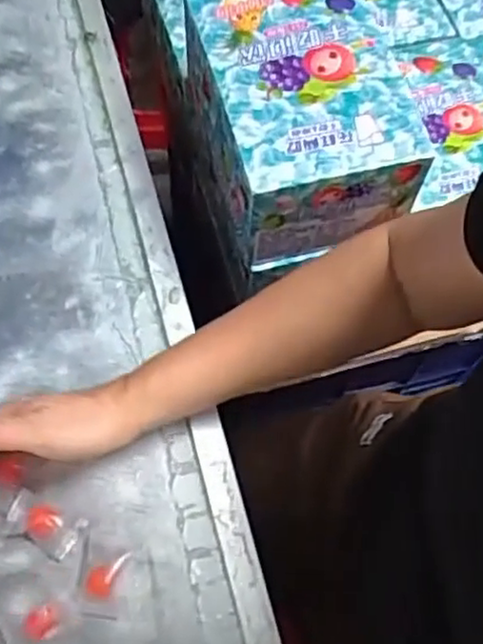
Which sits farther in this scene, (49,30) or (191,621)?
(49,30)

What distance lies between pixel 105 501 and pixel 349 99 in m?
0.361

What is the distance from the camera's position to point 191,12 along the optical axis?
1.890 feet

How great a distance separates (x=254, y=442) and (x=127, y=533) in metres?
0.134

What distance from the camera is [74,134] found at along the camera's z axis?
683 mm

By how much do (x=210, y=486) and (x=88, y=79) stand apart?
43.8 cm

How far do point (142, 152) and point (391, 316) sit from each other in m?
0.322

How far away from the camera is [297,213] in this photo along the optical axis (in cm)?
54.6

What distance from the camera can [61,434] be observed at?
45.7 cm

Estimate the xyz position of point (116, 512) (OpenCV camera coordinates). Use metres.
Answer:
(-0.093, 0.143, 0.526)

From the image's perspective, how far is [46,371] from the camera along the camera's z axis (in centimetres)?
57.1

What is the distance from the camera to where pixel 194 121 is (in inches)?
28.09

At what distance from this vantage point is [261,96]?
0.531 m

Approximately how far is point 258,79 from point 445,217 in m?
0.197

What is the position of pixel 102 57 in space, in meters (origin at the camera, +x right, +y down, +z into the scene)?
(-0.144, -0.275, 0.720)

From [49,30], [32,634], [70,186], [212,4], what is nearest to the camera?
[32,634]

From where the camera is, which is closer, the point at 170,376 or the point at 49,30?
the point at 170,376

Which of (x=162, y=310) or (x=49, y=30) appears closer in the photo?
(x=162, y=310)

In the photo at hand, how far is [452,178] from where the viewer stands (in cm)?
64.8

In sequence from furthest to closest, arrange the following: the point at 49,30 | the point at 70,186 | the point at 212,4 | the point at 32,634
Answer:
the point at 49,30 > the point at 70,186 > the point at 212,4 > the point at 32,634

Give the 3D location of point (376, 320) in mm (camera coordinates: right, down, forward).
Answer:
(94, -1, 474)

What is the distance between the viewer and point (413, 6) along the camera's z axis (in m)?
0.754

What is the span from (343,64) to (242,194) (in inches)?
5.30
